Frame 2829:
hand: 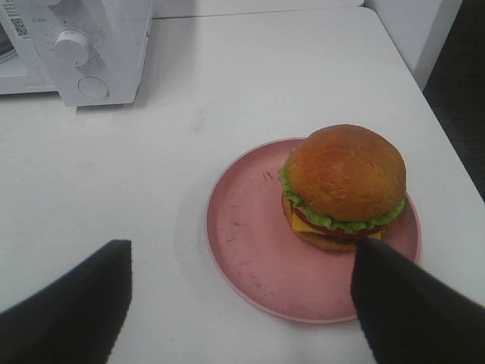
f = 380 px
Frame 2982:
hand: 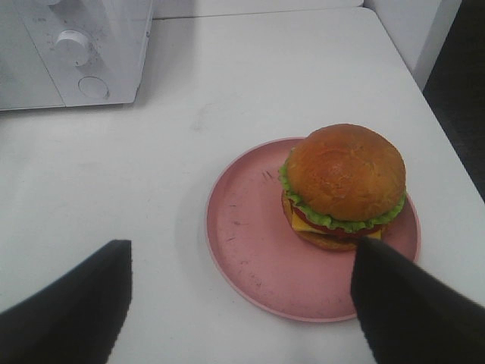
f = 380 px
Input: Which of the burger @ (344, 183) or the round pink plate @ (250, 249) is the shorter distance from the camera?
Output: burger
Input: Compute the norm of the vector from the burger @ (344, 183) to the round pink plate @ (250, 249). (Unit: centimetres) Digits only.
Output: 12.0
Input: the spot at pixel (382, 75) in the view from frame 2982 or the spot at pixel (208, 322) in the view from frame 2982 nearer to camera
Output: spot at pixel (208, 322) in the view from frame 2982
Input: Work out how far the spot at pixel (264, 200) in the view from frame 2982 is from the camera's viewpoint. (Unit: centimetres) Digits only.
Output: 41.4
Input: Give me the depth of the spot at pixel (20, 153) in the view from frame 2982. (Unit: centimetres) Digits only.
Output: 48.4
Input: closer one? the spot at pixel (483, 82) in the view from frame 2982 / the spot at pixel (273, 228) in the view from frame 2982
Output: spot at pixel (273, 228) in the view from frame 2982
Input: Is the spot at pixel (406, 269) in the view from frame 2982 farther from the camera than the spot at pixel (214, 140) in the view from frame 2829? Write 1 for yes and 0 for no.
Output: 0
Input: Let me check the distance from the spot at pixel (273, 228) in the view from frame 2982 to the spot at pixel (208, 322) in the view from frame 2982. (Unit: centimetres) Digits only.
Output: 11.1
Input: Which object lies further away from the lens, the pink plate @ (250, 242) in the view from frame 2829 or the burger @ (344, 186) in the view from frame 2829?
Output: pink plate
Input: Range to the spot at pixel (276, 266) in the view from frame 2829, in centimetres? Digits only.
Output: 36.5
